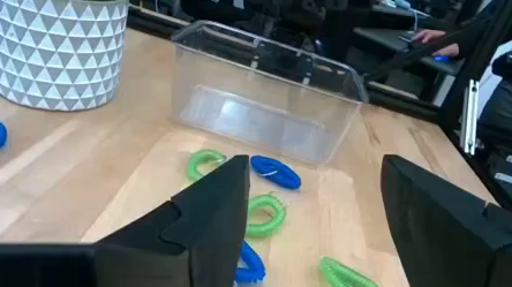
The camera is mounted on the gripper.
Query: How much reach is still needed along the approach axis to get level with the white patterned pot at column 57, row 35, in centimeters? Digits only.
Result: 27.1
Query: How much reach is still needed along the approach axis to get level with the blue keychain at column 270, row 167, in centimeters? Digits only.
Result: 27.4
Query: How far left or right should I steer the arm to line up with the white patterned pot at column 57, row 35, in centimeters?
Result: 23.6 to the left
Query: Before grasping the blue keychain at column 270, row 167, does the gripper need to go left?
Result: yes
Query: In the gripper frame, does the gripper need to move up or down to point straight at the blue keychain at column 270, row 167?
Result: down
